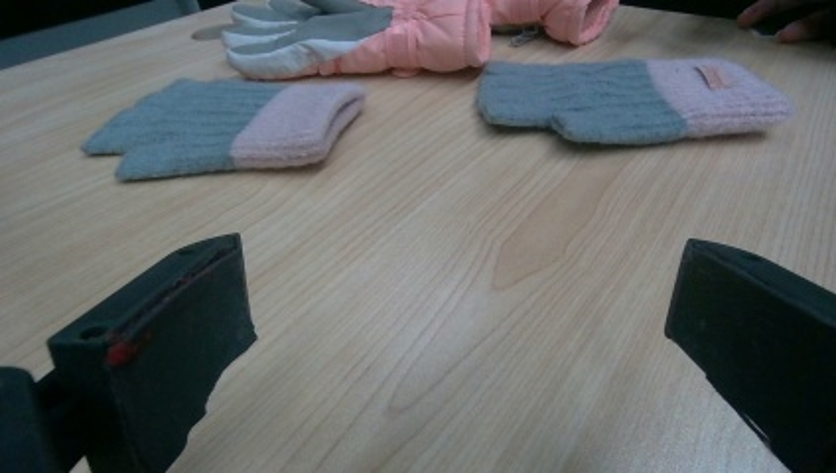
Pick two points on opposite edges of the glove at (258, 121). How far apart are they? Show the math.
Real size ≈ 15.9 cm
Opposite edges: (94, 135), (357, 113)
Size in the image = √((357 − 94)² + (135 − 113)²) = 264 px
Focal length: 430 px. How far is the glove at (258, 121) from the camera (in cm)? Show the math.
Depth = focal length × real size ÷ size in the image = 430 × 15.9 ÷ 264 = 25.9 cm
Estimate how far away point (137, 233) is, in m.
0.20
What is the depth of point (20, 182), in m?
0.23
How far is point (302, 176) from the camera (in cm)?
22.4
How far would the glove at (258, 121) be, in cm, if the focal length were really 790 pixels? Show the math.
Depth = focal length × real size ÷ size in the image = 790 × 15.9 ÷ 264 = 47.6 cm
